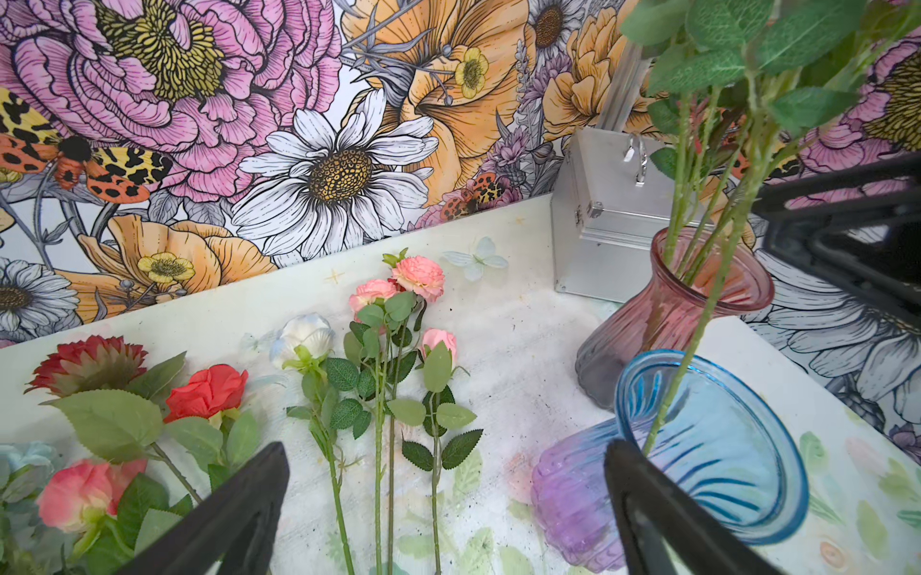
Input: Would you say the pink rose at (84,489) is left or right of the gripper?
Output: left
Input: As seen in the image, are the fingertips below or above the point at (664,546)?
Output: above
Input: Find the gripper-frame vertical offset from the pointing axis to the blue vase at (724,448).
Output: 100 millimeters down
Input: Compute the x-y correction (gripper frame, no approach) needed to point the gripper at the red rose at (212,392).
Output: 268 millimeters to the left, 183 millimeters down
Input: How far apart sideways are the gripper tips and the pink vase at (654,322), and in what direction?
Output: 209 millimeters to the right
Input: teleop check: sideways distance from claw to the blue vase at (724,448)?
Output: 179 millimeters to the right
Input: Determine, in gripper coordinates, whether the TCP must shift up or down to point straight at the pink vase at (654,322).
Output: down
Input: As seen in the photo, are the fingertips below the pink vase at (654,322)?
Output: yes
